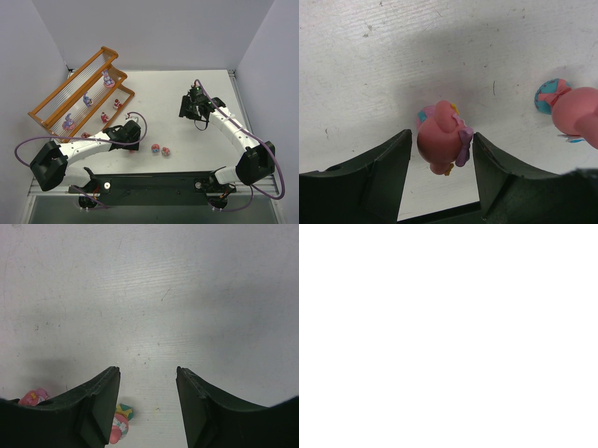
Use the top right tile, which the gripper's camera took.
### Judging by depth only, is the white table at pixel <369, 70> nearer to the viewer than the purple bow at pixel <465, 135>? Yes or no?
no

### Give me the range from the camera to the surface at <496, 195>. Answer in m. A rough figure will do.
roughly 0.07 meters

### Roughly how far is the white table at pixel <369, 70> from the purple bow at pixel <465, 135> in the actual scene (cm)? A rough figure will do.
roughly 10 centimeters

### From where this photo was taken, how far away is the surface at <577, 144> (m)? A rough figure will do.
roughly 0.22 meters

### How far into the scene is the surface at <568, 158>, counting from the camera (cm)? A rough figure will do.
roughly 22 centimeters

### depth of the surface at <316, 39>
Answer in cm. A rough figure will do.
roughly 14 centimeters

